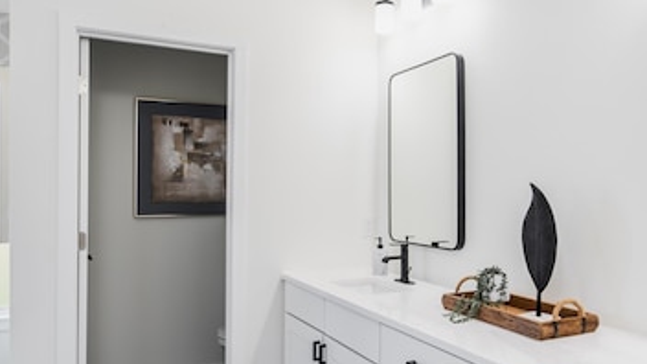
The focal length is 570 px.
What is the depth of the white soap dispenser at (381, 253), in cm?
292.0
